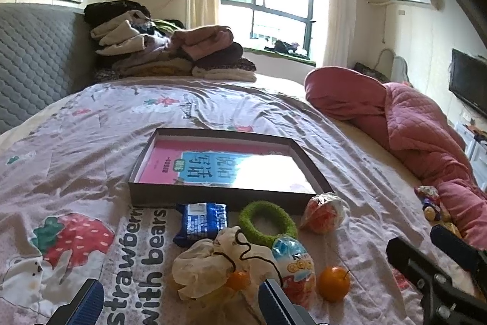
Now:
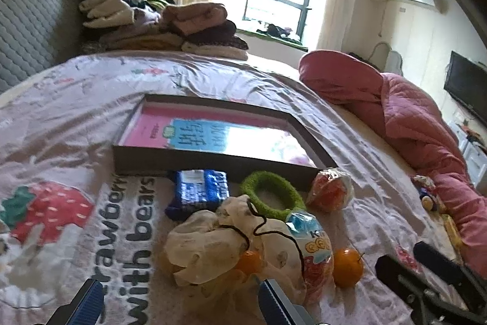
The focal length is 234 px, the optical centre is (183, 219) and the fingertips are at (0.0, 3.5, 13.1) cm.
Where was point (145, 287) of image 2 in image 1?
[157, 301]
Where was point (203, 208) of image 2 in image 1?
[204, 237]
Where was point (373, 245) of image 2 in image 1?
[365, 261]
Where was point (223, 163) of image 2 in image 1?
[225, 194]
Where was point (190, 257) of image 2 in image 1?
[189, 277]
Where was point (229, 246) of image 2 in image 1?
[218, 269]
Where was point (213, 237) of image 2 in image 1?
[207, 262]
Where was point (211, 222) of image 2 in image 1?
[208, 249]
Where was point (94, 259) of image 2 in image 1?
[115, 279]
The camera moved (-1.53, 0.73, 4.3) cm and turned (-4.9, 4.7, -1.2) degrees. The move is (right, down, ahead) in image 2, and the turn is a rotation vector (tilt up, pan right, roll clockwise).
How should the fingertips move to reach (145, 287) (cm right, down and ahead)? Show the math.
In image 1: (157, 301)
Lens distortion: small
Without the rotation = (157, 301) rotated by (4.9, -4.7, 1.2) degrees = (137, 279)
Shift in x = 137 − 145 = -8 px, too small to triangulate
Estimated depth ≈ 17.4 cm
Right of the camera ≈ -2.9 cm
Down from the camera ≈ 5.2 cm
Offset = (right, down, depth) − fingertips = (-2.9, 5.2, 17.4) − (0.0, 3.5, 13.1) = (-2.9, 1.7, 4.3) cm
Between the fingers? no
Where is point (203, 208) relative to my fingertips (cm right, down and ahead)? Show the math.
In image 1: (204, 237)
Lens distortion: small
Without the rotation = (204, 237) rotated by (4.9, -4.7, 1.2) degrees = (185, 217)
Shift in x = 185 − 203 = -18 px
Pixels from centre = 185 − 183 = 2 px
Depth = (focal length × move right − pixels from centre × move ahead) ÷ shift = (234 × (-1.53) − 2 × 4.3) ÷ (-18) = (-358.02 − 8.6) ÷ (-18) = -366.62 ÷ (-18) = 20.4 cm
Right of the camera = (x − centre x) × depth ÷ focal length = (203 − 183) × 20.4 ÷ 234 = 1.7 cm
Down from the camera = (y − centre y) × depth ÷ focal length = (208 − 219) × 20.4 ÷ 234 = -1.0 cm
Offset = (right, down, depth) − fingertips = (1.7, -1.0, 20.4) − (0.0, 3.5, 13.1) = (1.7, -4.5, 7.3) cm
Between the fingers? no
